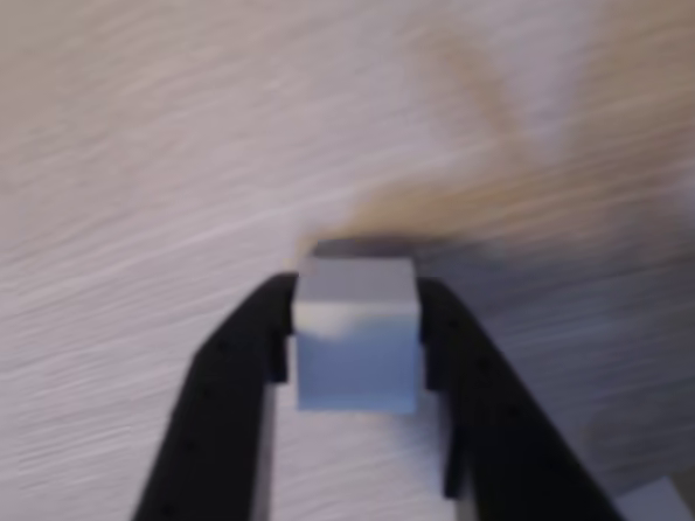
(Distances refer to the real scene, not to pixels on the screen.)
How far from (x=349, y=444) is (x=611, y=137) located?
0.10 m

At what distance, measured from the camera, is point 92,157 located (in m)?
0.13

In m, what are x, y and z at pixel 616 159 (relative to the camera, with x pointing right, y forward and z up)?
(0.066, 0.115, 0.024)

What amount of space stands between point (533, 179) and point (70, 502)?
0.594 ft

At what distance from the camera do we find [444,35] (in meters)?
0.11

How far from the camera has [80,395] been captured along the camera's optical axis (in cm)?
14.2

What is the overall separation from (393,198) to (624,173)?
58 mm

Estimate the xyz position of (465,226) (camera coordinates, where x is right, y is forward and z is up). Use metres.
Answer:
(0.028, 0.122, 0.008)

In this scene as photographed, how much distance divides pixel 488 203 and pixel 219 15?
8.0 centimetres

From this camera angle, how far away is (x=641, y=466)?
0.13 m

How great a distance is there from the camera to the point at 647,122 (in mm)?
112

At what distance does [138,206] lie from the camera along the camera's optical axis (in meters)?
0.13

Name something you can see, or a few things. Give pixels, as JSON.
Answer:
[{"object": "white block", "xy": [355, 341]}]

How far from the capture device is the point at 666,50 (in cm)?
10.8

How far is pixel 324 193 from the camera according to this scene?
0.12 meters
